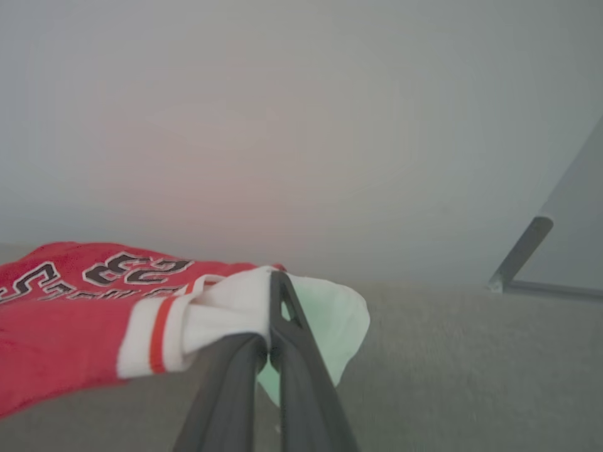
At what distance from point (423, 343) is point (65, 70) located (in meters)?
0.427

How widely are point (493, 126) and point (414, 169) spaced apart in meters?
0.078

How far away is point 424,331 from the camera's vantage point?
10.69 inches

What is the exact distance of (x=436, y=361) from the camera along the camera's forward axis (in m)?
0.251

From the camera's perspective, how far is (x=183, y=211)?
16.72 inches

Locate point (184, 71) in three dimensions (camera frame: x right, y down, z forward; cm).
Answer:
(-11.3, -15.0, 28.8)

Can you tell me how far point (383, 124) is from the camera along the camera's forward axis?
316mm

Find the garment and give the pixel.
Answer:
(21, 339)

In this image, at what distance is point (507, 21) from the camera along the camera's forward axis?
0.246 m

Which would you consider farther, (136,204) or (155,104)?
(136,204)

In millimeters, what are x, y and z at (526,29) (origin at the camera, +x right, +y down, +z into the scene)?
(172, -151, 250)

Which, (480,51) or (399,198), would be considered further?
(399,198)

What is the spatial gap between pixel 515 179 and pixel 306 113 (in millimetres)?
231

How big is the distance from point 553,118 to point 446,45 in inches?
4.95

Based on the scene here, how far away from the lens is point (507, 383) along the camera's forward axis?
9.48 inches

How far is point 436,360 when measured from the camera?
0.827 ft

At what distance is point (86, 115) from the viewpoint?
326mm
